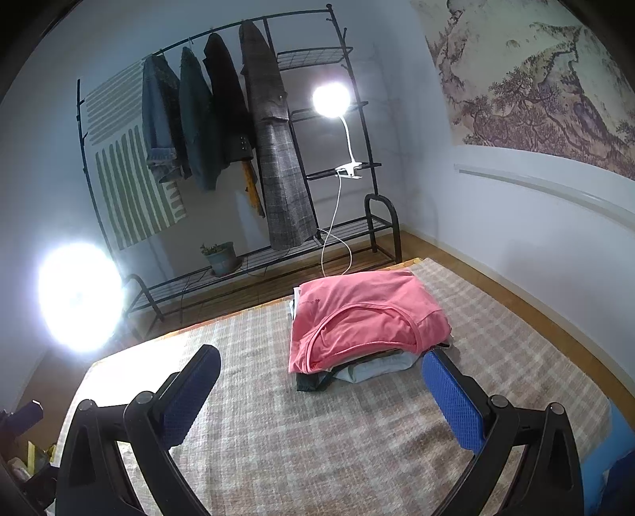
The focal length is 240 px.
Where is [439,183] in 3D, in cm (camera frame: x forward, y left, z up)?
(110.5, -63.3, 47.4)

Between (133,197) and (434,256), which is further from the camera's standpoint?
(434,256)

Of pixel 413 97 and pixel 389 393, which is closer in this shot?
pixel 389 393

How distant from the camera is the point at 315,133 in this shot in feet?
4.115

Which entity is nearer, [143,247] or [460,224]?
[460,224]

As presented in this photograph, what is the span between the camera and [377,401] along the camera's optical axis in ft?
0.963

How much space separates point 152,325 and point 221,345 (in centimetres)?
108.7

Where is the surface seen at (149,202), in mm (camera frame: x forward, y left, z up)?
(912, 798, 335)

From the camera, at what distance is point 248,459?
24.7 cm

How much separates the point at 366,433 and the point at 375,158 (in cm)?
149.4

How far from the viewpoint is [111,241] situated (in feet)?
3.061

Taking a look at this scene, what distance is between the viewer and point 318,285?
48.5cm

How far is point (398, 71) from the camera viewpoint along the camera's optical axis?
97.8 cm

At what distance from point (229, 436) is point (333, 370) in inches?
7.61

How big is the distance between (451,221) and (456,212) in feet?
0.225

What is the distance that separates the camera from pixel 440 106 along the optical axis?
84.2cm

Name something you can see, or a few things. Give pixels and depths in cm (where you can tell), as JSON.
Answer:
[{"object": "small potted plant", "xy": [220, 258], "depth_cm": 107.1}, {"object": "black clothes rack", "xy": [278, 254]}]

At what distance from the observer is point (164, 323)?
123.3cm
